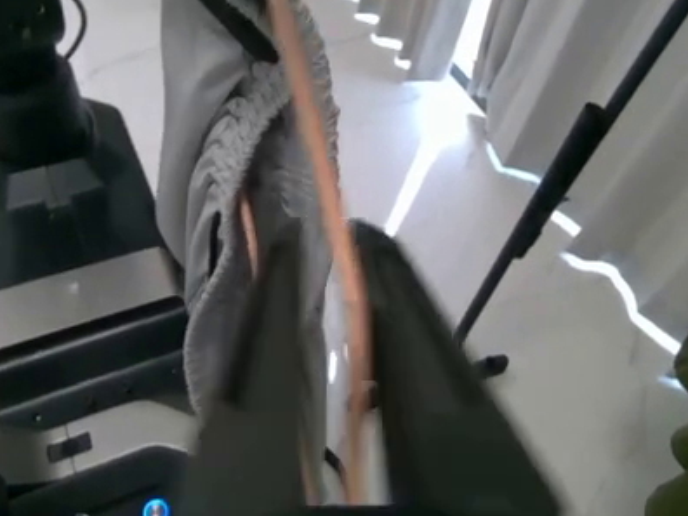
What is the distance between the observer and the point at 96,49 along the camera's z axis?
189.0cm

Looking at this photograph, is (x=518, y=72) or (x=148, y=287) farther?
(x=518, y=72)

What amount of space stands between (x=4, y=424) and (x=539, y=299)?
1.43m

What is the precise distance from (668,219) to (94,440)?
1.50 meters

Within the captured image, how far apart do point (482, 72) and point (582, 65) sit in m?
0.44

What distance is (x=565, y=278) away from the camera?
1.63 meters

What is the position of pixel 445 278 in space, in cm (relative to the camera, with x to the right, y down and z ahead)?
(26.8, 5.4, 154.2)

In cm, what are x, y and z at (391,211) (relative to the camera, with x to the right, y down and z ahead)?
(13.7, -14.0, 167.9)

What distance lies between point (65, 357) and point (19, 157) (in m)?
0.18

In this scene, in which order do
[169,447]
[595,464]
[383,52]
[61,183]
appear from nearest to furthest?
[169,447] < [61,183] < [595,464] < [383,52]

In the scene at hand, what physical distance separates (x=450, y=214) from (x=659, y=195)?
1.719 ft

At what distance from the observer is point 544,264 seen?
5.411ft

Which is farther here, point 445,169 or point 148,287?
point 445,169

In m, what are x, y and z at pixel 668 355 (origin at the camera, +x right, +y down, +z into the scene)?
(0.816, 0.246, 1.508)

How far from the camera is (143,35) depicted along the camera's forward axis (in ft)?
6.55

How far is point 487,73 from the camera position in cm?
196.6

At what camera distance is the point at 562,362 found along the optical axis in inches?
56.94

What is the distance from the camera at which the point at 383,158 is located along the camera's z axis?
1832 millimetres

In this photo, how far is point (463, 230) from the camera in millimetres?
1677

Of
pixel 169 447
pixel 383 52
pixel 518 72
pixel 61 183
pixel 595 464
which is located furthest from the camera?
pixel 383 52

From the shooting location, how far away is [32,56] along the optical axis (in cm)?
39.3

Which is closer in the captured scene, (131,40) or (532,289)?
(532,289)

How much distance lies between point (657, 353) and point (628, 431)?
0.27 m
